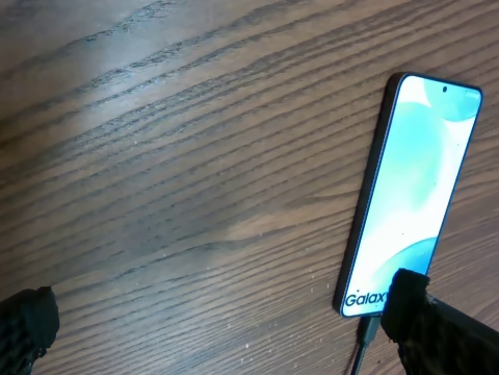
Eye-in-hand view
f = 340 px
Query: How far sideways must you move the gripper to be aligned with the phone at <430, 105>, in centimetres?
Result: 13.2 right
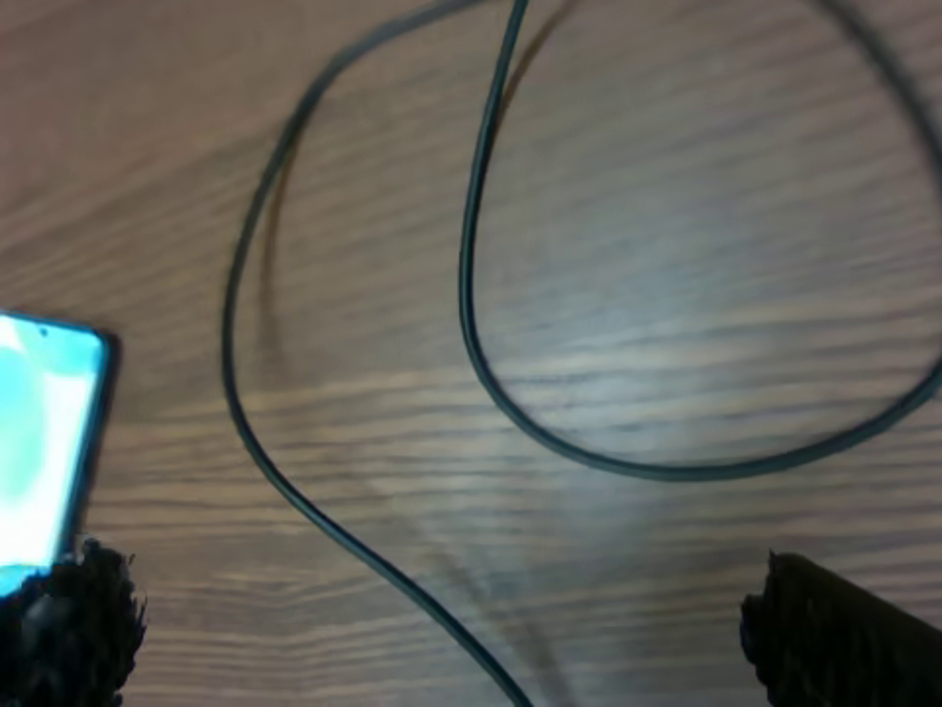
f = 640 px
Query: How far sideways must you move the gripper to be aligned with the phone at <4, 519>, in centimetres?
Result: 19.8 left
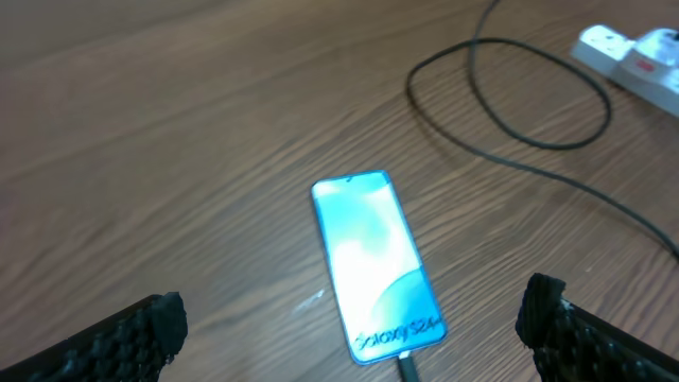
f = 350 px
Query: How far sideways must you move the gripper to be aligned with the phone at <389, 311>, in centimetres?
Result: 3.9 right
